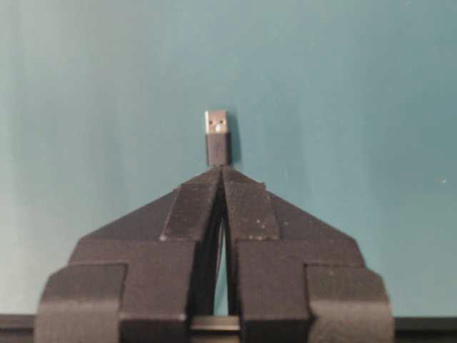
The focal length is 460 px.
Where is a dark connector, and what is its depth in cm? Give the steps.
Location: (218, 146)
Edge pixels: (206, 138), (230, 137)
Span in the image = sqrt((230 - 206)^2 + (138 - 137)^2) = 24 px
Real span: about 1.2 cm
Depth = focal length * real span / span in the image = 460 * 1.2 / 24 = 23.0 cm
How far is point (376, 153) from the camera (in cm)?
23.2
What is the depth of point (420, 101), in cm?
23.2
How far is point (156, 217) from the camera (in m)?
0.095
